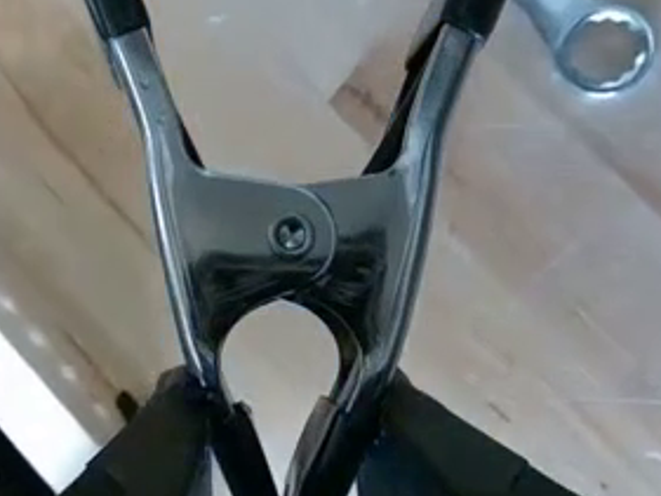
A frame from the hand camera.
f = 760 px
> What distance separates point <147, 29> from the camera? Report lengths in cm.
9.9 centimetres
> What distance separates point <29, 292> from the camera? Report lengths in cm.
32.3 centimetres
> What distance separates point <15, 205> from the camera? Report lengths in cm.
31.6 centimetres
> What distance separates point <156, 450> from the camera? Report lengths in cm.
7.5 centimetres
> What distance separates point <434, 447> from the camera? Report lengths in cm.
8.1 centimetres
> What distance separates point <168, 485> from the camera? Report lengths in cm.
6.8 centimetres
